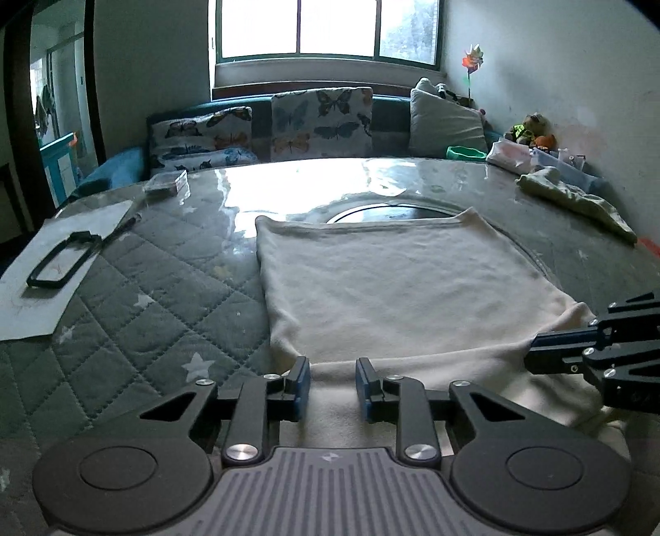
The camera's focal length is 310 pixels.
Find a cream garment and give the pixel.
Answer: (x=396, y=289)
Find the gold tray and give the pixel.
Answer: No gold tray in view
